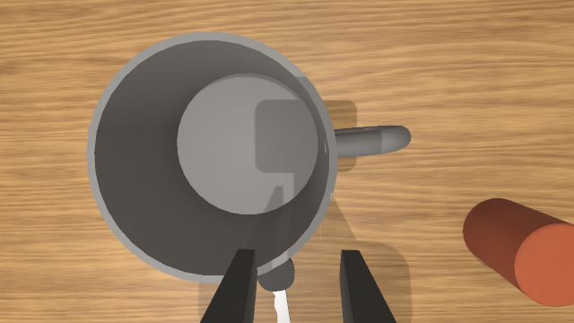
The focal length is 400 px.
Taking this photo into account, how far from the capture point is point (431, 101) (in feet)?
0.772

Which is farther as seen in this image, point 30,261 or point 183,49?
point 30,261

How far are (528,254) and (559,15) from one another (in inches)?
5.60

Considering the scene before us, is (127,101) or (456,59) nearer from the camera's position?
(127,101)

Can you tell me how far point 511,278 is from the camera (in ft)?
0.621

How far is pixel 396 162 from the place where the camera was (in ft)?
0.786

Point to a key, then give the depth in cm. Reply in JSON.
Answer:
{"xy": [279, 287], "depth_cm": 24.6}

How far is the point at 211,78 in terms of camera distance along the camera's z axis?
0.224 metres

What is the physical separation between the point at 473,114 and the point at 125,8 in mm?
217

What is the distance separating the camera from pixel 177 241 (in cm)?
17.0

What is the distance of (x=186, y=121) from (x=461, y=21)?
0.172m

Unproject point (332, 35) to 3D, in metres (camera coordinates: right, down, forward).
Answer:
(0.027, -0.074, 0.233)

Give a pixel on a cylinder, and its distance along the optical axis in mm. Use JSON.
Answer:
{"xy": [524, 248], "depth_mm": 181}

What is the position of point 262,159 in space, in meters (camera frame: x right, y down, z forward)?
(-0.015, -0.001, 0.238)

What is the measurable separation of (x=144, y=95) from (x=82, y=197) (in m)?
0.117

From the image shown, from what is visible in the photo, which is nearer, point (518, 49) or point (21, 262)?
point (518, 49)

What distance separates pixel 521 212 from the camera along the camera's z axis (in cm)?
20.5

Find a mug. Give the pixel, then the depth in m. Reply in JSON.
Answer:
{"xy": [217, 154], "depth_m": 0.239}

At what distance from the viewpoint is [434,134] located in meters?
0.237

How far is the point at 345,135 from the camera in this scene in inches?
6.09
